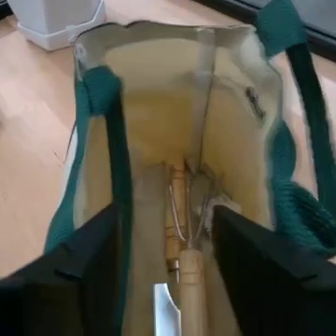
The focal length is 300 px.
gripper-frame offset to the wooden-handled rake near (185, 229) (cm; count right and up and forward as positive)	2.1, -6.3, 9.2
